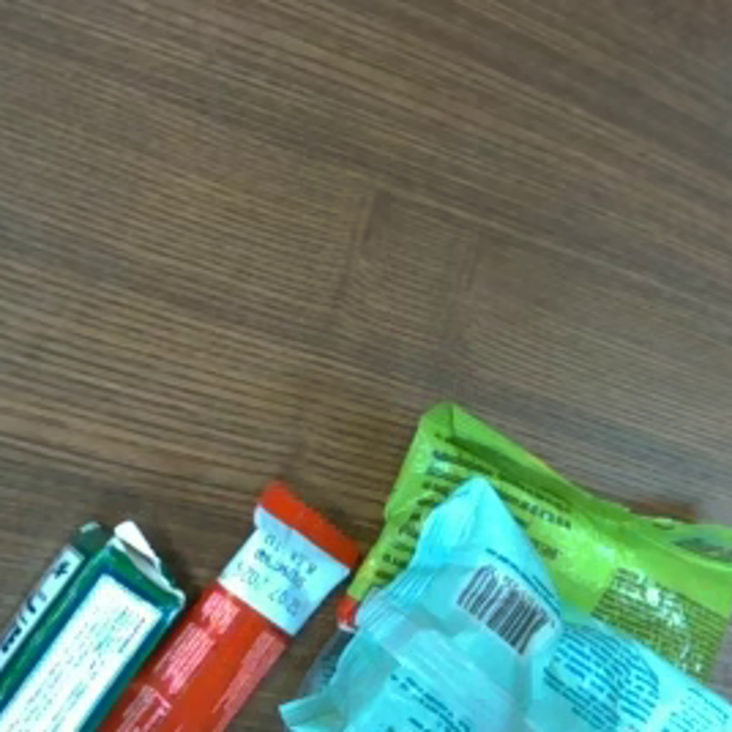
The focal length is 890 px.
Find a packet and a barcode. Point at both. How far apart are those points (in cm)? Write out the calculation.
Packet: at (189, 689), depth ≈ 23.6 cm
Barcode: at (501, 602), depth ≈ 22.7 cm
Gap in the image plane ≈ 8.4 cm
Depth gap = 23.6 - 22.7 = 0.9 cm
Distance = √(gap in the image plane² + depth gap²) = √(8.4² + 0.9²) = 8.4 cm
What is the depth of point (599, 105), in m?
0.280
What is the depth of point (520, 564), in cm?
23.0
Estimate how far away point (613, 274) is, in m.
0.286
